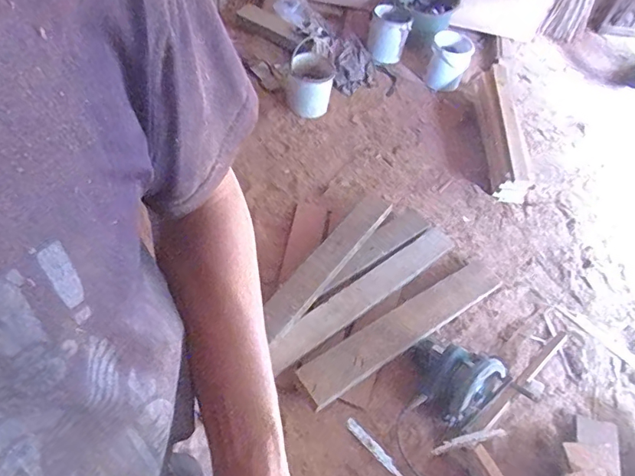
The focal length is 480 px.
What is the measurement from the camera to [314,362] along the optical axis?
1248mm

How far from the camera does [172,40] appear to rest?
24.4 cm

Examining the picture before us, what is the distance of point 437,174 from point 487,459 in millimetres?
961

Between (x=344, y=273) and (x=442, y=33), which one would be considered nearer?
(x=344, y=273)

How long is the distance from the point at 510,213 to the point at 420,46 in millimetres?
769

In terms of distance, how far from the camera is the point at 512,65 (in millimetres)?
1954

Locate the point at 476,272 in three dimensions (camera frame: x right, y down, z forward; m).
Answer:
(0.492, 0.108, 1.492)

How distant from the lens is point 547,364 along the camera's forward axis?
1.357m

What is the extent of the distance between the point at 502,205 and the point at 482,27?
2.833 ft

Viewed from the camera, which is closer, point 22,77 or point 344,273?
point 22,77

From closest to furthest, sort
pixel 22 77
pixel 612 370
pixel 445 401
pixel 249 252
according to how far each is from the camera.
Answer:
pixel 22 77 → pixel 249 252 → pixel 445 401 → pixel 612 370

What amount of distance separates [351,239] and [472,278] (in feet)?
1.286

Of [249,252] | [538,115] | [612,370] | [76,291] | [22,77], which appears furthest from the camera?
[538,115]

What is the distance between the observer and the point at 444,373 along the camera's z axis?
4.136 feet

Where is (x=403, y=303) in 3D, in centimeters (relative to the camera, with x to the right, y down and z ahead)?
(24.7, 18.9, 138.5)

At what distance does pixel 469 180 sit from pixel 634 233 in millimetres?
541

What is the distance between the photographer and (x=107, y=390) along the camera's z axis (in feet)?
0.806

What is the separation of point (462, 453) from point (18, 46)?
125.9cm

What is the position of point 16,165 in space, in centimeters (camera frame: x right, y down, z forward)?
(-10.7, -2.6, 17.1)

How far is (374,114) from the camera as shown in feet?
6.045

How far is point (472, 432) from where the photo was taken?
1.199m

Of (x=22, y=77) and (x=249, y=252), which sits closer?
(x=22, y=77)

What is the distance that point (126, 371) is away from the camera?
0.261 meters
